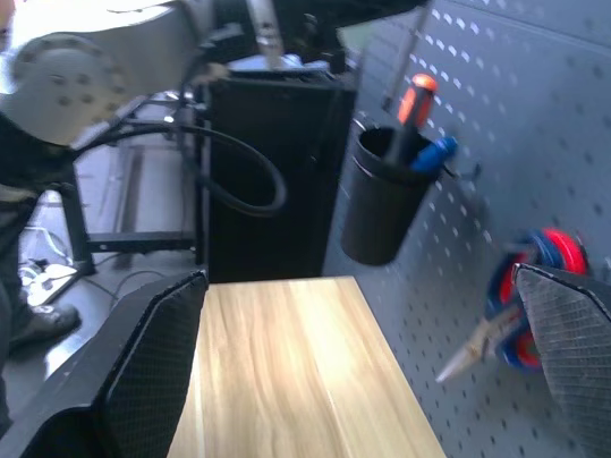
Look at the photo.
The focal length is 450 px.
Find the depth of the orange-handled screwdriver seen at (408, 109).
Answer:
391 mm
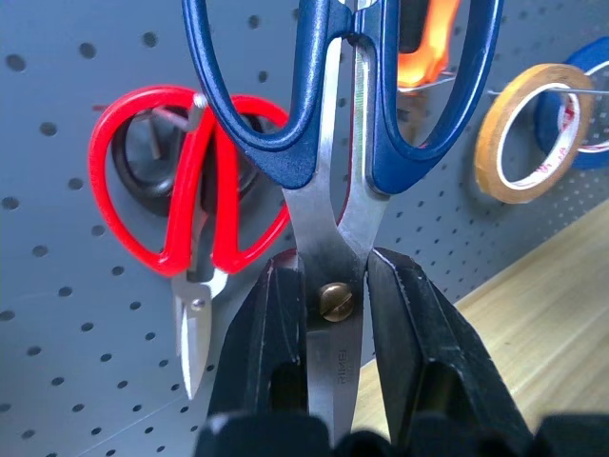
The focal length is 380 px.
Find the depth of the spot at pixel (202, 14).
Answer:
72 mm
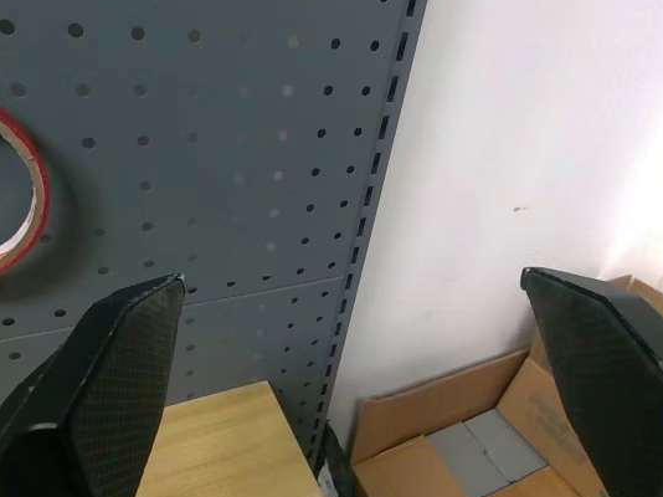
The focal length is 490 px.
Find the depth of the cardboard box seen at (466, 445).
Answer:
810 mm
